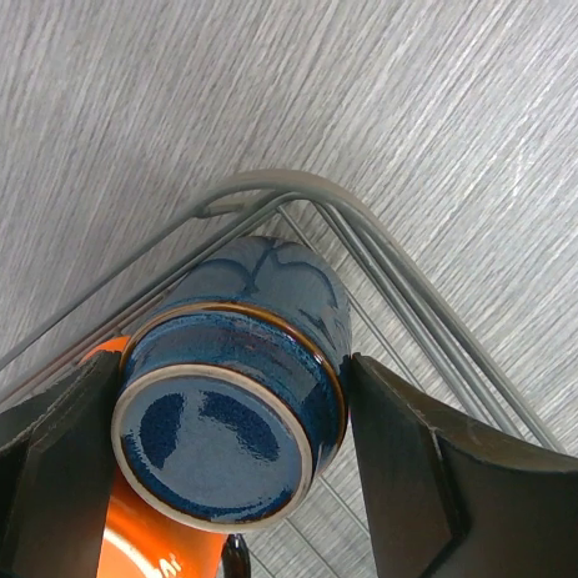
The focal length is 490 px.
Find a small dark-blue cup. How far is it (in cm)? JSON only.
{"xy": [230, 417], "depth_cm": 11.3}
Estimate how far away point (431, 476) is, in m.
0.081
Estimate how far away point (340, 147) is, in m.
0.188
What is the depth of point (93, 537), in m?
0.112
